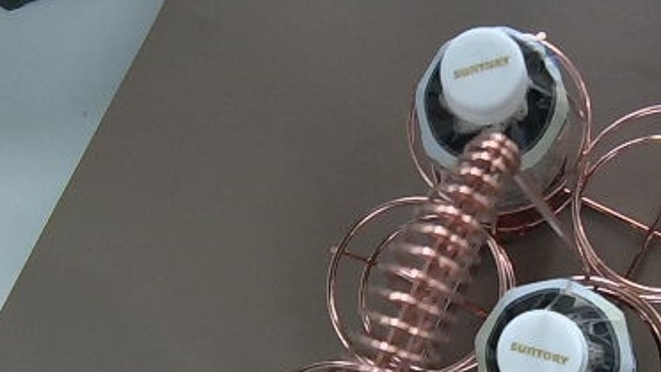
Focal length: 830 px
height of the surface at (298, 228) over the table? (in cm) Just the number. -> 0.0
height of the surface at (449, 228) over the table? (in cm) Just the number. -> 32.0
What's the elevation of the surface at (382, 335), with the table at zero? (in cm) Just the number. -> 32.0
